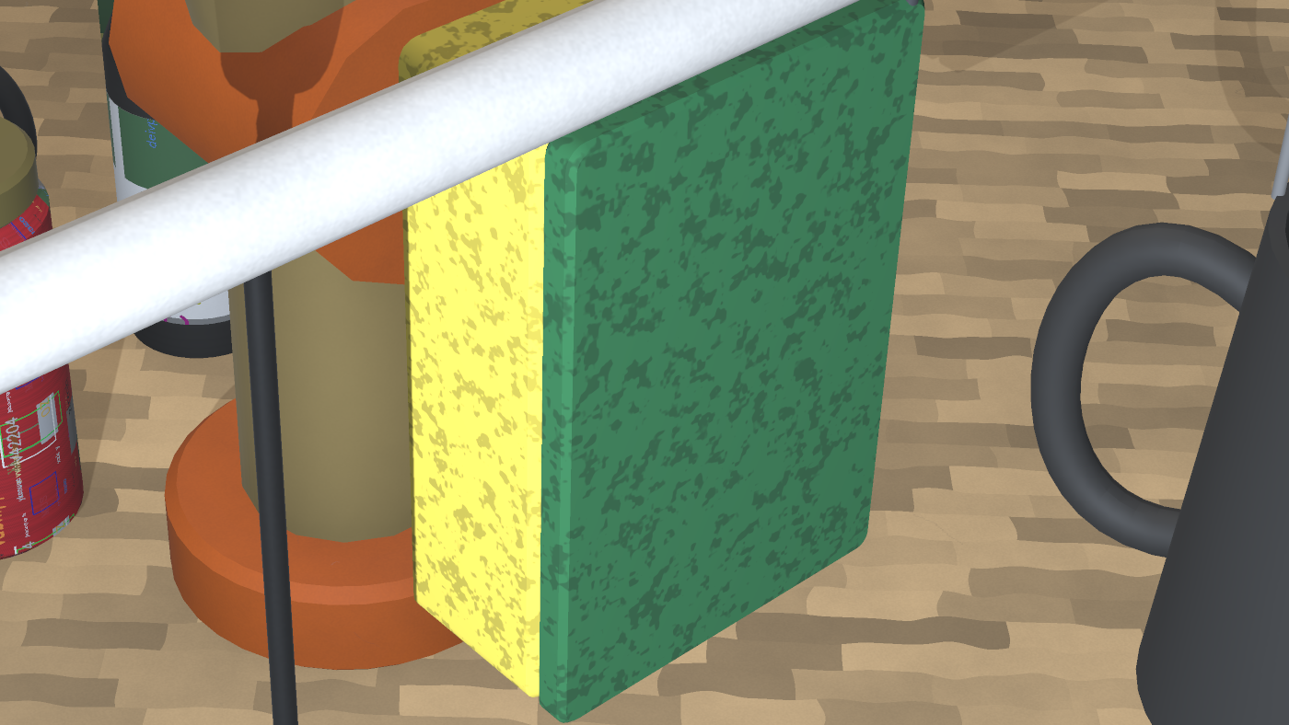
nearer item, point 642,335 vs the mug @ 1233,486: point 642,335
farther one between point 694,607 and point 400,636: point 400,636
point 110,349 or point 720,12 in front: point 720,12
